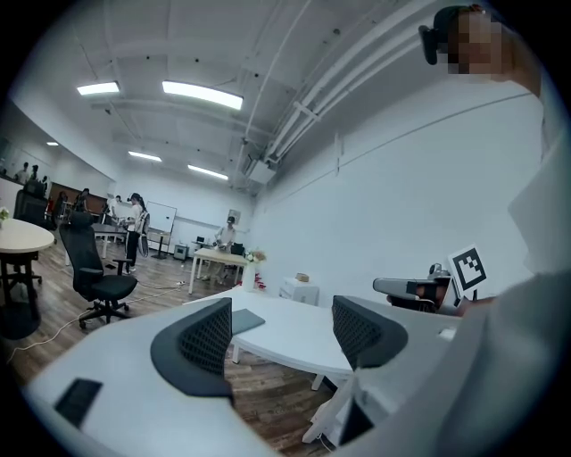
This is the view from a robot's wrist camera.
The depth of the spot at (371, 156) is 1.1m.
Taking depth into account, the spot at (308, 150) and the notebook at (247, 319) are 2.7m apart.
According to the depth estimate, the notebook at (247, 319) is 0.6m from the camera.
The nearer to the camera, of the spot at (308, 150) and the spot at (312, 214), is the spot at (312, 214).
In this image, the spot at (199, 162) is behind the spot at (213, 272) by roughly 0.8m.
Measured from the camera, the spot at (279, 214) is 2.8m away.
